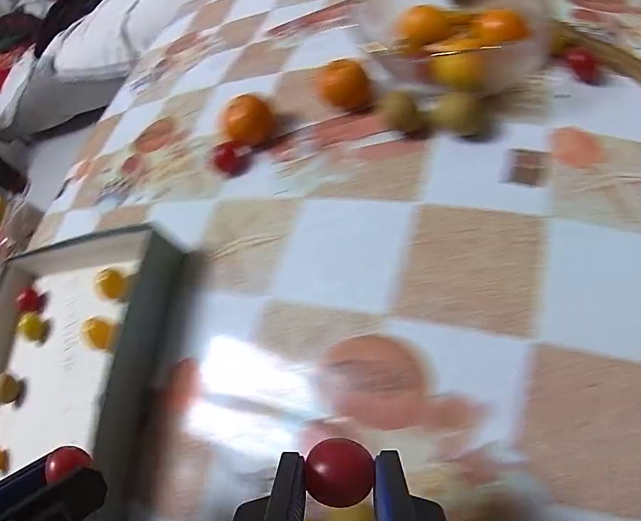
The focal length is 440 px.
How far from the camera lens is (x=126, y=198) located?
33.6 cm

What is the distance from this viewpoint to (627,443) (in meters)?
0.129

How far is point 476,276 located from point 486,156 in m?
0.073

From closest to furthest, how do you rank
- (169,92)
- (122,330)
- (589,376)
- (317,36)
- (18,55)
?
(589,376)
(122,330)
(317,36)
(169,92)
(18,55)

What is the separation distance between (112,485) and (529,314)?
0.732 feet

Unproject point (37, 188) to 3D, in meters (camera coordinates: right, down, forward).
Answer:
(-1.400, -0.434, 1.849)

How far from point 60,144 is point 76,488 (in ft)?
7.649

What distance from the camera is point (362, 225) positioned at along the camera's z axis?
22.7 cm

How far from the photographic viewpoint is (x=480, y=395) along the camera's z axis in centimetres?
16.3

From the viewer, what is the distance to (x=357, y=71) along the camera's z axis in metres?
0.257

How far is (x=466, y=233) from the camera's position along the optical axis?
0.203 metres

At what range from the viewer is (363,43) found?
9.54 inches

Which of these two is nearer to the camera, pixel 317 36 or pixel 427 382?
pixel 427 382

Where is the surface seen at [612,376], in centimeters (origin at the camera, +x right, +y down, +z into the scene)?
(11.9, 4.1, 14.5)

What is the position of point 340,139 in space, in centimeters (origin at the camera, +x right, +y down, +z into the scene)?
(1.2, -7.6, 26.7)

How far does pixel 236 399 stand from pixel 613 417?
0.174 metres

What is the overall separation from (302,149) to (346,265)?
3.83 inches

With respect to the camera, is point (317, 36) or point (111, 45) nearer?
point (317, 36)

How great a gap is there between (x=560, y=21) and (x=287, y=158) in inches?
8.74

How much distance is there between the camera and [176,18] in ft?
1.705

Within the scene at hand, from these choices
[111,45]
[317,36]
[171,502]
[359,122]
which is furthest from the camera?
[111,45]

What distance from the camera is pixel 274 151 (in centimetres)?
28.5

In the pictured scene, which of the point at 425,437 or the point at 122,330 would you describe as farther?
the point at 122,330
